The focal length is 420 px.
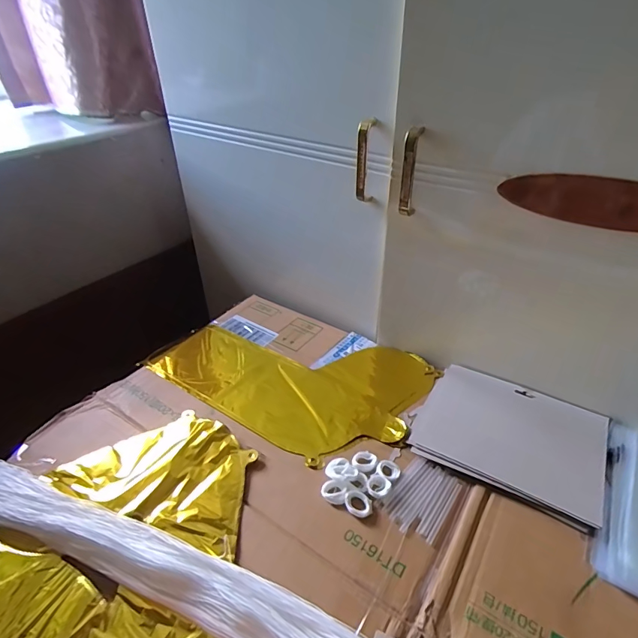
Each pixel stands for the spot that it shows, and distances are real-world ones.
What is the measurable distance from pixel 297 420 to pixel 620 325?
47.9cm

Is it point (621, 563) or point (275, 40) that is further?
point (275, 40)

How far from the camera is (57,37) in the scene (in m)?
0.949

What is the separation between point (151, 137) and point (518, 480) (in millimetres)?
928

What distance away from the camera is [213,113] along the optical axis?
1387mm

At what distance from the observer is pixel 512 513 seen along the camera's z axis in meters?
0.440

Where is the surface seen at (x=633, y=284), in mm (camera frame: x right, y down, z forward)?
(442, -48, 590)

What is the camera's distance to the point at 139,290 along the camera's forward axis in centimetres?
98.1

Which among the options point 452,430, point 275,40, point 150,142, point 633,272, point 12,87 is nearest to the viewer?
point 452,430

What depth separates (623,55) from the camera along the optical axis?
0.601 metres

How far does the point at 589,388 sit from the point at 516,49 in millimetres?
505

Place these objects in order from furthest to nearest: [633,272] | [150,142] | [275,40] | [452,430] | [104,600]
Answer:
[275,40], [150,142], [633,272], [452,430], [104,600]

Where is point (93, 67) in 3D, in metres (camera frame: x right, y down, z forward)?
(-0.487, -0.542, 0.904)

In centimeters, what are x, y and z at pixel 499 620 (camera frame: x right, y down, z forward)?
(15.5, 25.9, 36.1)

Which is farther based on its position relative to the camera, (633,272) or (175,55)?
(175,55)

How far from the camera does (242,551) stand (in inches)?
15.95

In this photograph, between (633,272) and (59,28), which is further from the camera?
(59,28)

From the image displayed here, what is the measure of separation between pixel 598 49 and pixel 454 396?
0.544 metres

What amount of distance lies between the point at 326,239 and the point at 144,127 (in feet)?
2.450

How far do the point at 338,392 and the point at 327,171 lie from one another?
1016 millimetres

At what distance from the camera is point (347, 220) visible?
59.63 inches

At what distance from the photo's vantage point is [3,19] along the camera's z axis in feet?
3.643

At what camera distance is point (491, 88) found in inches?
25.31
